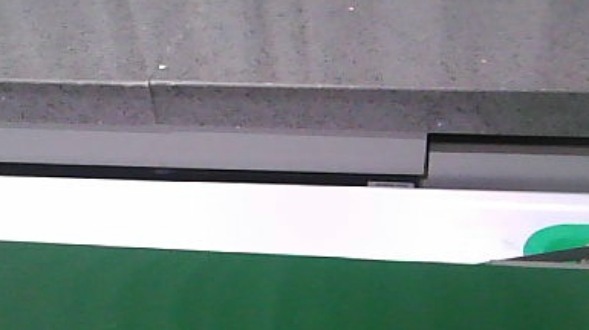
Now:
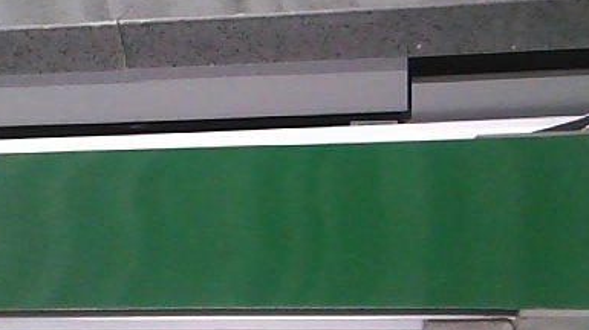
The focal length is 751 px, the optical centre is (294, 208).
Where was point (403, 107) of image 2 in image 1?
[420, 172]
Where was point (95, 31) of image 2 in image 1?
[127, 90]
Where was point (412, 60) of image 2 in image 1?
[431, 135]
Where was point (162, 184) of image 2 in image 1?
[195, 297]
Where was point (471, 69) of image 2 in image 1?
[488, 141]
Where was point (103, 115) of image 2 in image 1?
[129, 159]
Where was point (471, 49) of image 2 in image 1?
[490, 130]
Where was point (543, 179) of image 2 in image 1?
[550, 325]
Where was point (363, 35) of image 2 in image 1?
[386, 110]
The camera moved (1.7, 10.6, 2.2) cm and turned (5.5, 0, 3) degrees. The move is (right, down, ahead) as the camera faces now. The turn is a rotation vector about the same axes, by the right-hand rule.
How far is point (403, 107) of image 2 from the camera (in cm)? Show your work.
Match in image 1: (420, 172)
Lens distortion: small
Corrected for the turn = (420, 172) rotated by (-5.5, 0, -3) degrees = (420, 238)
Disparity in y = 238 - 107 = 131 px
Pixels from centre = 238 - 208 = 30 px
Depth = (focal length * move down - pixels from centre * move ahead) / disparity = (751 * 10.6 - 30 * 2.2) / 131 = (7960.6 - 66) / 131 = 7894.6 / 131 = 60.3 cm
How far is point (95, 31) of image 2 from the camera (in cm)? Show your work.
Match in image 1: (127, 90)
Lens distortion: small
Corrected for the turn = (127, 90) rotated by (-5.5, 0, -3) degrees = (125, 172)
Disparity in y = 172 - 31 = 141 px
Pixels from centre = 172 - 208 = -36 px
Depth = (focal length * move down - pixels from centre * move ahead) / disparity = (751 * 10.6 - (-36) * 2.2) / 141 = (7960.6 - (-79.2)) / 141 = 8039.8 / 141 = 57.0 cm
